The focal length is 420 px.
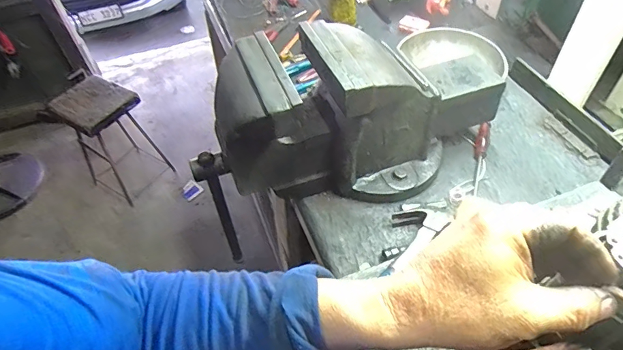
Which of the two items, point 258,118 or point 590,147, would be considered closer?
point 258,118

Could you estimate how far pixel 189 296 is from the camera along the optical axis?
0.334 metres

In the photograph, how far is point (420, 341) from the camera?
25.7 centimetres

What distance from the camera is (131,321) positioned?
31.9 centimetres

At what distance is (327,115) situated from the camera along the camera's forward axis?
71.9 centimetres

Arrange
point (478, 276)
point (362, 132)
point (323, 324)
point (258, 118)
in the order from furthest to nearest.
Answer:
point (362, 132)
point (258, 118)
point (323, 324)
point (478, 276)

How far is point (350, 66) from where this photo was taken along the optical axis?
0.615m

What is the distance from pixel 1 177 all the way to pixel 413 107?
2029mm

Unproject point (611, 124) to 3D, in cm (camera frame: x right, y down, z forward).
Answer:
(86.8, -14.5, 121.6)

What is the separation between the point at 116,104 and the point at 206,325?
1.458 metres

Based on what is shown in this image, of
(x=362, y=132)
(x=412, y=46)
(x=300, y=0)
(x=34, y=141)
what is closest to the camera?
(x=362, y=132)

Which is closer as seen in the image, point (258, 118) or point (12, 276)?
point (12, 276)

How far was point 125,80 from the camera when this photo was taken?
2.461 meters

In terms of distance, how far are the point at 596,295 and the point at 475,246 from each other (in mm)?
78

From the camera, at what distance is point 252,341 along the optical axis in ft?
0.992

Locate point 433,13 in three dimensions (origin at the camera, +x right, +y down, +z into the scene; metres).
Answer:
(0.319, -0.425, 1.101)

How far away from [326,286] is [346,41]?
479mm

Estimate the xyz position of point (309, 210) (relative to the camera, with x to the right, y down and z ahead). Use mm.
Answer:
(-3, 66, 787)

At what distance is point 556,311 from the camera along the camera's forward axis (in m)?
0.239

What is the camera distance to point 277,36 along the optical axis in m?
1.191

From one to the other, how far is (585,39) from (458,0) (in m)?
0.291

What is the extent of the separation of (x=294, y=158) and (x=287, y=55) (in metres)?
0.474

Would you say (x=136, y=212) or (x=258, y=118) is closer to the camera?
(x=258, y=118)
